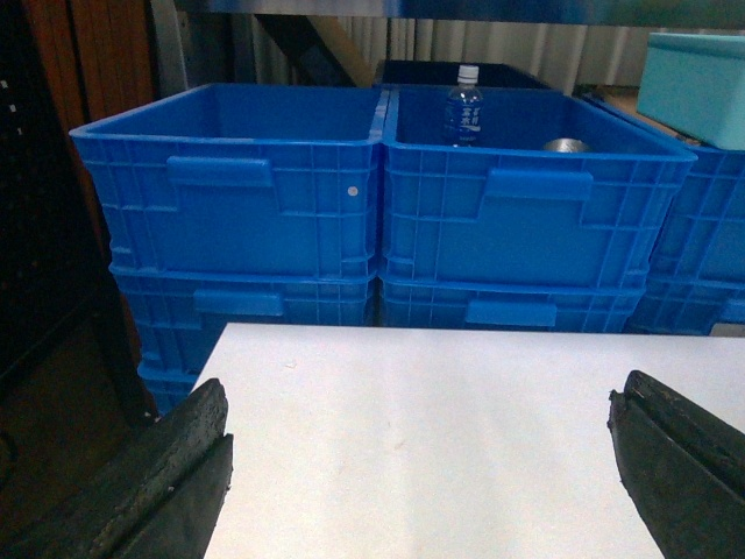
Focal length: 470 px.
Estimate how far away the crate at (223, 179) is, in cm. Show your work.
Real span: about 29.9 cm
Edge pixels: (90, 174), (378, 185)
Apparent span = sqrt((378 - 90)^2 + (185 - 174)^2) = 288 px
Distance from the camera = focal length * real span / apparent span = 470 * 29.9 / 288 = 48.8 cm
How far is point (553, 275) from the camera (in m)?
0.539
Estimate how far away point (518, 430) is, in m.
0.429
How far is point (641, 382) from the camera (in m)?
0.094
